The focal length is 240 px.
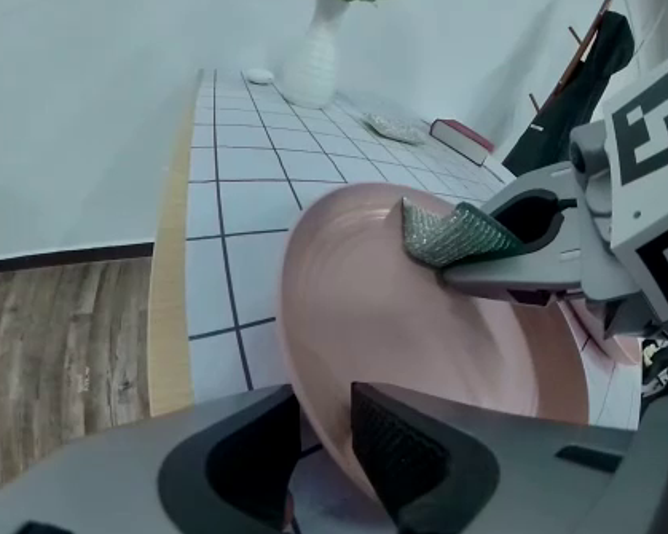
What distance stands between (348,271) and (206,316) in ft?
0.29

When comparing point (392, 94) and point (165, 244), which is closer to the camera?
point (165, 244)

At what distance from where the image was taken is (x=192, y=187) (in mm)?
172

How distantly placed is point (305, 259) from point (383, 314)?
0.06 m

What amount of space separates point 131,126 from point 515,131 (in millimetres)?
1696

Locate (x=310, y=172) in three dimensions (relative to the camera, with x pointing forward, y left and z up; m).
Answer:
(0.239, 0.025, 0.098)

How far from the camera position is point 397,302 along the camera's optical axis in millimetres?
156

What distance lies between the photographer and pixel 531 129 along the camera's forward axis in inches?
30.40

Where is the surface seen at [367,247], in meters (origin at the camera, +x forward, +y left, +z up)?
(0.173, -0.024, 0.014)

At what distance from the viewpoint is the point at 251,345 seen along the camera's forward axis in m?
0.11

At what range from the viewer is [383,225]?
0.19m

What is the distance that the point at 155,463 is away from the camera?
0.04 metres

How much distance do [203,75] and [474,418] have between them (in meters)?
0.67

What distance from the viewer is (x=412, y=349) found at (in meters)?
0.14

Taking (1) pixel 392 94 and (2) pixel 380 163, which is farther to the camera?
(1) pixel 392 94

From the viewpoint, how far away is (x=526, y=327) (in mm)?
181

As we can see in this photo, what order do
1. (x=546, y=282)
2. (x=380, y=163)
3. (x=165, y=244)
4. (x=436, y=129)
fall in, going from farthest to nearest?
(x=436, y=129), (x=380, y=163), (x=165, y=244), (x=546, y=282)

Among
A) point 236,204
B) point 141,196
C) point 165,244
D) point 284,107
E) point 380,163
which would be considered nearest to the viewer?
point 165,244

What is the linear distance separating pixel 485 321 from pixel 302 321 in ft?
0.49

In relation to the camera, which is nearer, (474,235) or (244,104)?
(474,235)

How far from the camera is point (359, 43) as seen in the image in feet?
1.83

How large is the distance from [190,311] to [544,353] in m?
0.26

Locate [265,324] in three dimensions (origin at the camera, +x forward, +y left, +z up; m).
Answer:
(0.123, 0.036, -0.031)
